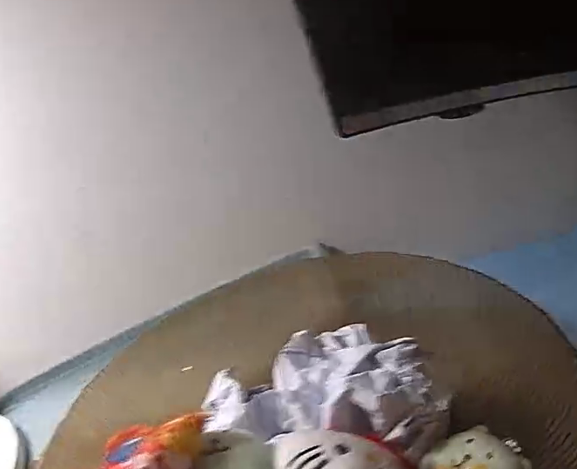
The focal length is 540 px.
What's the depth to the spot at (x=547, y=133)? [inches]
14.3 inches
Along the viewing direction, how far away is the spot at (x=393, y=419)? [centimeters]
20.2 centimeters
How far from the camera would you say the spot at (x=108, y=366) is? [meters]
0.294 meters
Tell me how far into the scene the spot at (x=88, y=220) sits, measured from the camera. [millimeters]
359 millimeters
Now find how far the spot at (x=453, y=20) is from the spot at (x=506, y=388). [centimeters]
16.7 centimeters
